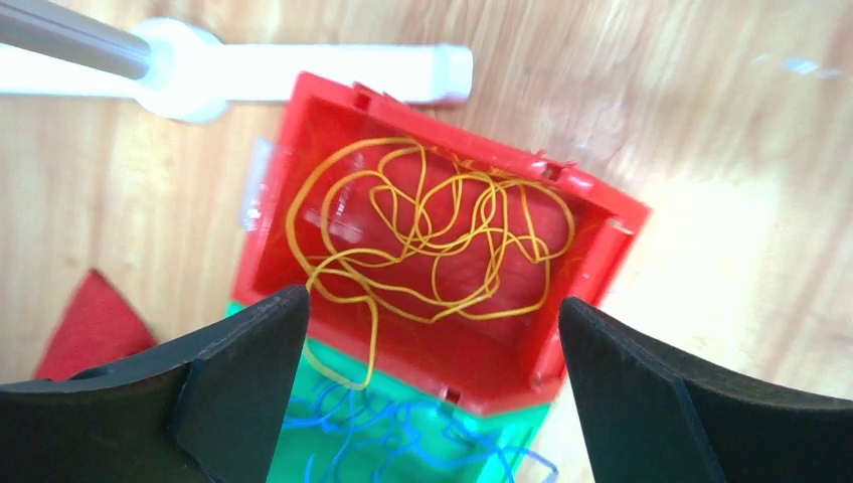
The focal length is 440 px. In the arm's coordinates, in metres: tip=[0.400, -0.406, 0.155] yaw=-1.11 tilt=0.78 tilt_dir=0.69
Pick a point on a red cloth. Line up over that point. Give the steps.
Red cloth: pixel (102, 334)
Spot straight below the gripper: (478, 253)
Offset right in the image ≈ -0.289 m
Offset up in the image ≈ -0.076 m
Image right, in the arm's axes = (cos(yaw), sin(yaw)) = (cos(-1.11), sin(-1.11)) = (0.445, -0.896)
Image up, in the arm's axes = (-sin(yaw), cos(yaw)) = (0.896, 0.445)
Move = offset right × image right + offset up × image up = -0.289 × (0.445, -0.896) + (-0.076) × (0.896, 0.445) = (-0.197, 0.225) m
Target = tip + move = (0.400, -0.406) + (-0.197, 0.225) = (0.203, -0.181) m
Distance to move = √((-0.197)² + 0.225²) = 0.299 m
Lined up already (within 0.02 m)? 0.299 ≥ 0.02, so no
